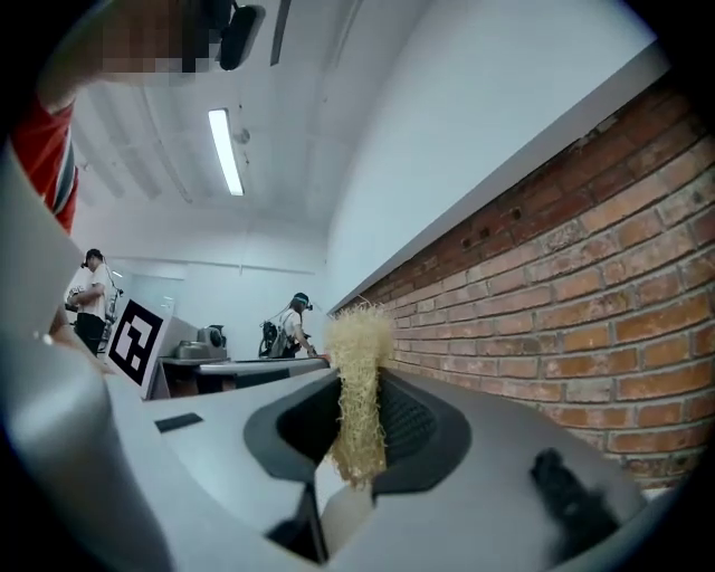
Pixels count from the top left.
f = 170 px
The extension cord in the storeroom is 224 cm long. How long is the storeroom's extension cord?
The extension cord is 224 cm long.
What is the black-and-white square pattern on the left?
It is a printed visual marker, like those used for tracking.
Quick check: how far is the scrubber seen at 358,358 from the spot at pixel 474,264? Answer in cm. Just the number.
56.6
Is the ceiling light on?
Yes, it's lit.
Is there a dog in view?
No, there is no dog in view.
